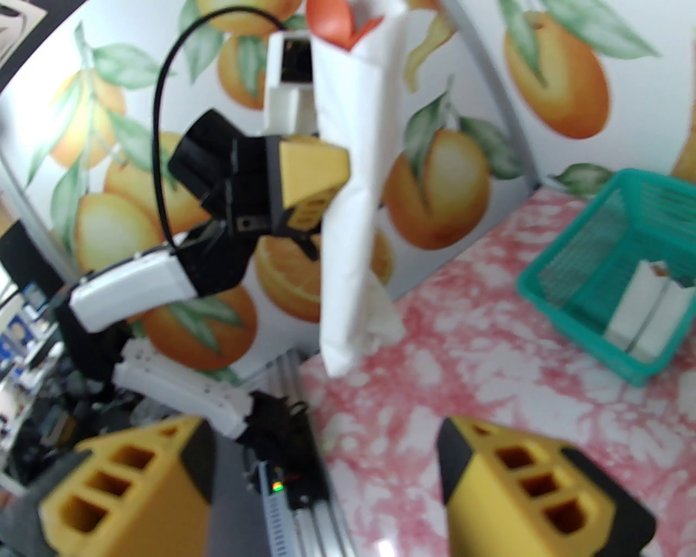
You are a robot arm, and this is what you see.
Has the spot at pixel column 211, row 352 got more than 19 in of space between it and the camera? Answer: Yes
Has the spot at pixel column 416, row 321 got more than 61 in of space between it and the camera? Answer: No
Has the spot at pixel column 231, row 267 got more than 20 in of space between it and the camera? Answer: No
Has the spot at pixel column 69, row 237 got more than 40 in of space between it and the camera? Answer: No
